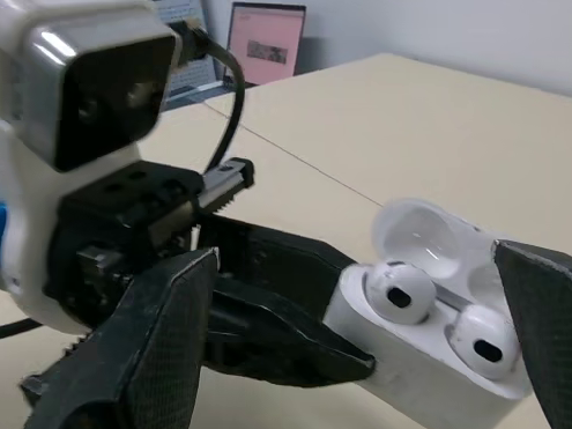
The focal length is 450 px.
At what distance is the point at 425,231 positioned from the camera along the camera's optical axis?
123mm

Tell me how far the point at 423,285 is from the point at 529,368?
0.098 feet

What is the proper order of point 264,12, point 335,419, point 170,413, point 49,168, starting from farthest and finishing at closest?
point 264,12, point 335,419, point 49,168, point 170,413

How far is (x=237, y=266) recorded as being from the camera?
0.162 meters

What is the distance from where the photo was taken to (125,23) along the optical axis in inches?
4.89

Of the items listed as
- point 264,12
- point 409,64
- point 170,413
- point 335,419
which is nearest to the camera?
point 170,413

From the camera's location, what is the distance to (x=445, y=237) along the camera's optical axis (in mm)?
120

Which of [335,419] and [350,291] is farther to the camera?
[335,419]

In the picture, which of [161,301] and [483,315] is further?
[483,315]

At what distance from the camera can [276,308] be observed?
0.387 feet

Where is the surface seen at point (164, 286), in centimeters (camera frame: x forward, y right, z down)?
(7.8, -2.0, 1.2)

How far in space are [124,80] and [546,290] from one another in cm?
11.7

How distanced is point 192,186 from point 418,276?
0.279ft

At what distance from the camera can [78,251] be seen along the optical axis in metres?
0.141

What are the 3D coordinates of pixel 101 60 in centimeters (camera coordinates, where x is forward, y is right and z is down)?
(11.8, -4.7, -3.9)

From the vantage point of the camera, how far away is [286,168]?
475 mm

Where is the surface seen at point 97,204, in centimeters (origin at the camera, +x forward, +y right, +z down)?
(13.9, -5.6, -0.3)

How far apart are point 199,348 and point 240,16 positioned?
1.127 metres

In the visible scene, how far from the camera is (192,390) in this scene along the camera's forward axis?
8.3cm

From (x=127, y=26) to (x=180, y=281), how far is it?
3.15 inches

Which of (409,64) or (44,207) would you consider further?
(409,64)

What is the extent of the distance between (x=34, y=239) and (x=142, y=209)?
0.116 ft

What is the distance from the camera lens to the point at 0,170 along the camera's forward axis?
0.137 metres
